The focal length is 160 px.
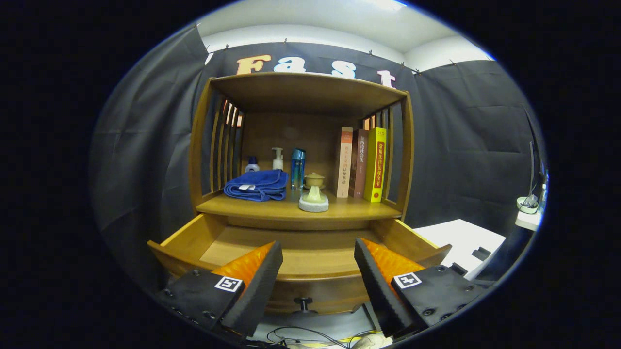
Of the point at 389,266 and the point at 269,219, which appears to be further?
the point at 269,219

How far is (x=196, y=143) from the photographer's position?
305 mm

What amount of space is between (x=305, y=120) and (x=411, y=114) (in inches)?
18.24

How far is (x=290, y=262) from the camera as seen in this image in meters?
0.339

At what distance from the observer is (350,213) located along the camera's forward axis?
1.285 feet

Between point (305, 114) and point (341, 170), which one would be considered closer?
point (341, 170)

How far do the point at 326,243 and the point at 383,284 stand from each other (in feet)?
1.323

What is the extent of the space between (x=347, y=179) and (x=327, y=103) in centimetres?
33.1

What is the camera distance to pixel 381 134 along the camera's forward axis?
0.484 metres

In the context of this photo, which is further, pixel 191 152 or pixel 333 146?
pixel 333 146

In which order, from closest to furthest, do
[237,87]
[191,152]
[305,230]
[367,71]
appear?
[191,152]
[237,87]
[305,230]
[367,71]

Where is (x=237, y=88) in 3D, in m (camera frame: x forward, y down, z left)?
(0.366, -0.327, 0.240)

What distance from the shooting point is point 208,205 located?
0.358 meters

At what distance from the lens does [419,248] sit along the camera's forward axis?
27.7cm

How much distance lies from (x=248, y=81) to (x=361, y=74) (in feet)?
3.500

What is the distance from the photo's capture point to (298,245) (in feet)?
1.393

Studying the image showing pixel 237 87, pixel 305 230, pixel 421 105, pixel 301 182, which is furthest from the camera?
pixel 421 105

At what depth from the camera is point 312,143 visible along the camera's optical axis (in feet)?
2.276

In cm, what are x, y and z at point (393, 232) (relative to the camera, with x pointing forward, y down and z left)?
(39.2, 17.0, -22.3)

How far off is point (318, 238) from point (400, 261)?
40.8 cm

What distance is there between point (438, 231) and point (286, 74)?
87.6 centimetres

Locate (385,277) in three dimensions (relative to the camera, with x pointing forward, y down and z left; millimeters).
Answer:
(75, 70, -45)

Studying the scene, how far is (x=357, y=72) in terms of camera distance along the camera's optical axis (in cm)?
94.9
